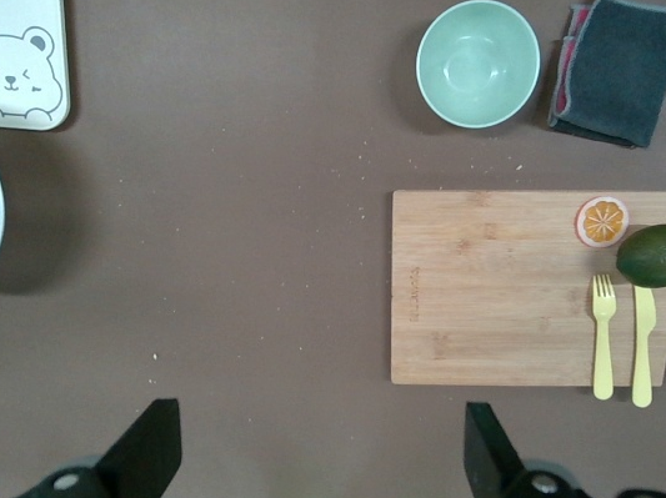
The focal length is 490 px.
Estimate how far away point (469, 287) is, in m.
0.561
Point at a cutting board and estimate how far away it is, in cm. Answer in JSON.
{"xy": [494, 270], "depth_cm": 55.5}
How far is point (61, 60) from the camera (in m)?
0.535
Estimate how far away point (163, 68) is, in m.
0.535
